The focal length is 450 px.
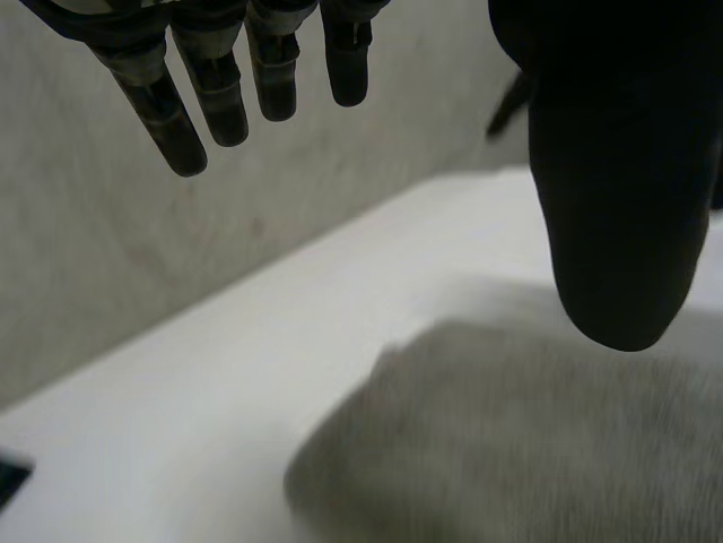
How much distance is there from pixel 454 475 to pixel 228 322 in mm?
401

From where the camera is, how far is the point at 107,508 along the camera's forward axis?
1.091 feet

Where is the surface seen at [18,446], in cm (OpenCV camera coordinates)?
(-35.8, 17.8, 45.8)

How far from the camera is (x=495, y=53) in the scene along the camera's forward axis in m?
1.08

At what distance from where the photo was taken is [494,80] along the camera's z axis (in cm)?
109.2

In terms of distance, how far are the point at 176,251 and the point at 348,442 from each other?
468 millimetres

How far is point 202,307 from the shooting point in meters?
0.68

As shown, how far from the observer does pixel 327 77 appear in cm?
79.2

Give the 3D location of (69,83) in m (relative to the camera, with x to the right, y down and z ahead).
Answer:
(-0.372, -0.244, 0.557)

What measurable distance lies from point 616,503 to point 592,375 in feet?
0.34

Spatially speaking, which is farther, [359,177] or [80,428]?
[359,177]

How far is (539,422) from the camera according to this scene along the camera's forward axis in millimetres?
288

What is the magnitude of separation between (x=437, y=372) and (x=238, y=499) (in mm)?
176

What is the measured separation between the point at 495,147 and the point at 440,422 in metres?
0.96

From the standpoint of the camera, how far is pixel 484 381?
33.9 cm

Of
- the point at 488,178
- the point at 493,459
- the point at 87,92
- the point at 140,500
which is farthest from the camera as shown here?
the point at 488,178

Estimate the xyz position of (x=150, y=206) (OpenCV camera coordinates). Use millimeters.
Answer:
(-306, -99, 637)

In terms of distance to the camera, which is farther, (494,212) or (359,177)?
(359,177)

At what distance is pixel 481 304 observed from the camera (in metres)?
0.44

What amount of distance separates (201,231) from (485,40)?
81.6 centimetres

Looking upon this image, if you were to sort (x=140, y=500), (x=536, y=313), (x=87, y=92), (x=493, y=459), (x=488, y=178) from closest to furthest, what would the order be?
(x=493, y=459) → (x=140, y=500) → (x=536, y=313) → (x=87, y=92) → (x=488, y=178)

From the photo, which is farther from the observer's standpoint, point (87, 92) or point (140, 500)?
point (87, 92)

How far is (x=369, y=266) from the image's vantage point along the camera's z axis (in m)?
0.62
